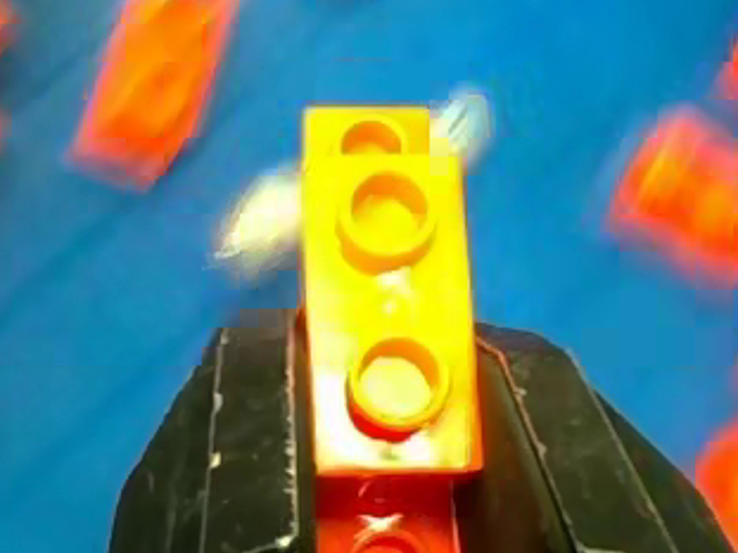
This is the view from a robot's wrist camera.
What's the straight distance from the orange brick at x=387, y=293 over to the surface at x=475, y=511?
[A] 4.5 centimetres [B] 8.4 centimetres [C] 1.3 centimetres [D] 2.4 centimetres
[D] 2.4 centimetres
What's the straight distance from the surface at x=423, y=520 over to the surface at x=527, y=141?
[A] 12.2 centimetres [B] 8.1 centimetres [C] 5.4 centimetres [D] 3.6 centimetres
[A] 12.2 centimetres
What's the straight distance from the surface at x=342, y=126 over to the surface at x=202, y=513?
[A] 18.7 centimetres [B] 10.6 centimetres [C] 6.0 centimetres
[C] 6.0 centimetres
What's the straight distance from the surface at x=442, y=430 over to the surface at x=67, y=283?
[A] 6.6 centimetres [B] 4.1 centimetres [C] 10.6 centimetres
[C] 10.6 centimetres
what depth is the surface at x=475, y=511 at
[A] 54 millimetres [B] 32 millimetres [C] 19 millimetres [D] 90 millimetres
[D] 90 millimetres
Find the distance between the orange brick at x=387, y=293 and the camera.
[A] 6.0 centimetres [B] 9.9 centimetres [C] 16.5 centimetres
[B] 9.9 centimetres
